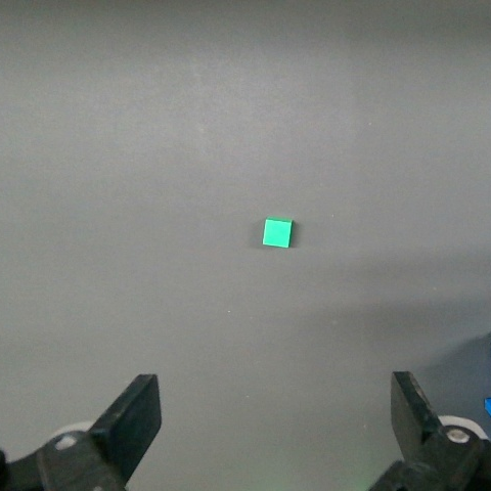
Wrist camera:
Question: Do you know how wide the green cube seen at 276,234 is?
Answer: 38 mm.

